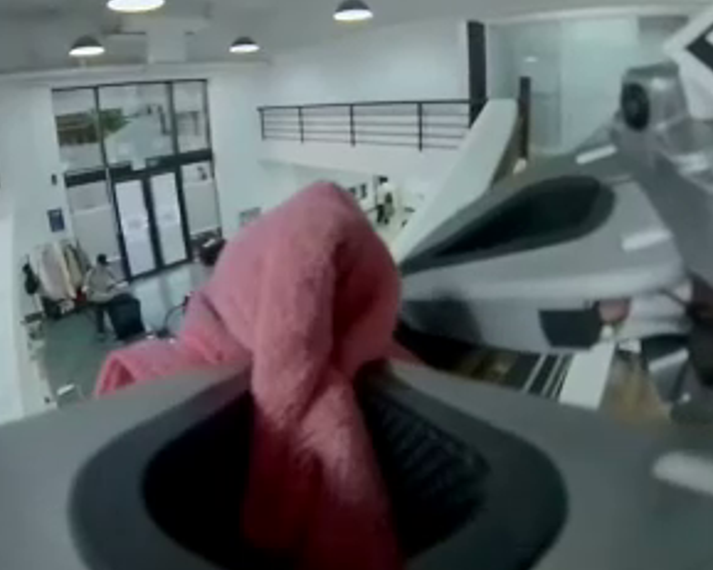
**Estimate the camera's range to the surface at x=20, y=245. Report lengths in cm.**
500.2 cm

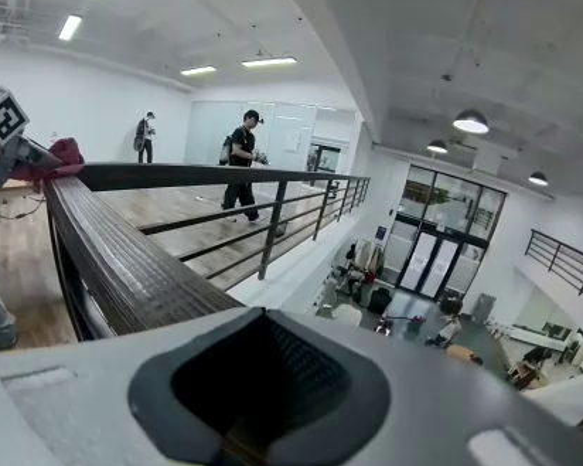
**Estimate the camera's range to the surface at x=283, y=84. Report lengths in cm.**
439.0 cm

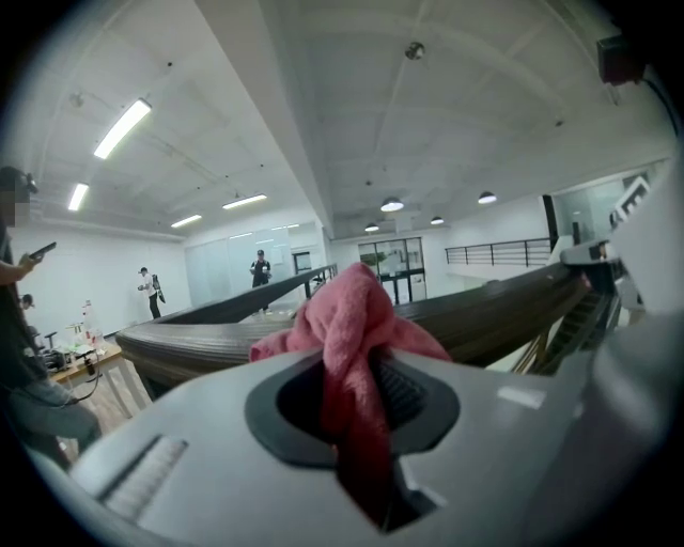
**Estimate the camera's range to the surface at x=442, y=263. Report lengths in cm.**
771.2 cm

